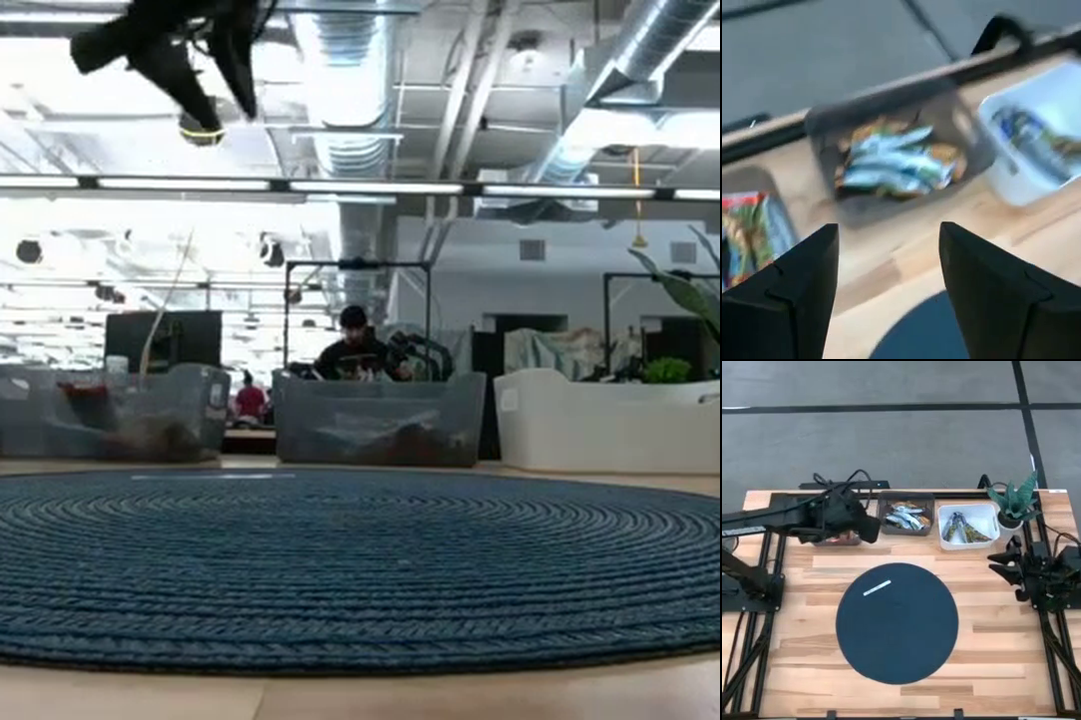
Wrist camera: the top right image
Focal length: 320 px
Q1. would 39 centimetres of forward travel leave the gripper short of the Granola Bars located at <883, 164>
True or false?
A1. false

